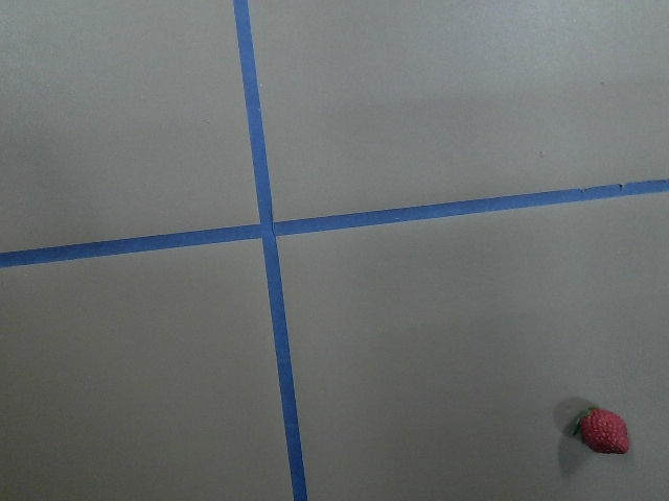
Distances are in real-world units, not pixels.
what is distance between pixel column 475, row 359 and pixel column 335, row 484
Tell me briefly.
I'd say 13.7 centimeters.
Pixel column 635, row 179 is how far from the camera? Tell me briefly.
Depth: 36.8 centimeters.
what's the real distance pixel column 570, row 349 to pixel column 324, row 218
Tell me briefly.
About 20.9 centimeters apart.
